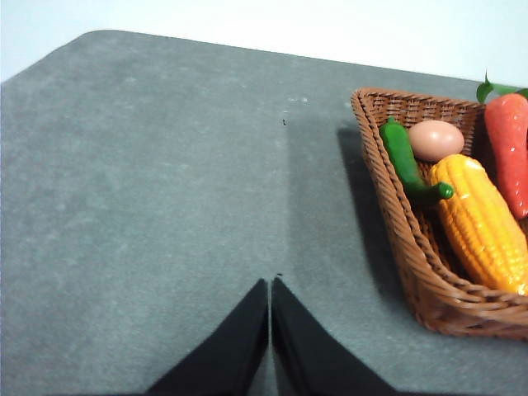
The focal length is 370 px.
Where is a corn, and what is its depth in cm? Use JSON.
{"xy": [487, 238], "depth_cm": 25.8}
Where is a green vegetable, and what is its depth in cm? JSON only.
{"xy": [421, 193], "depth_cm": 30.6}
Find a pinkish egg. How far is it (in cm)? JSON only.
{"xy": [435, 139], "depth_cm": 39.6}
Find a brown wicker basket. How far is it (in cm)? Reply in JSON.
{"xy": [454, 305], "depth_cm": 19.8}
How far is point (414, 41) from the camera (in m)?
0.699
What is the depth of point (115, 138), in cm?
39.9
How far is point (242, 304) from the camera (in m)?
0.101
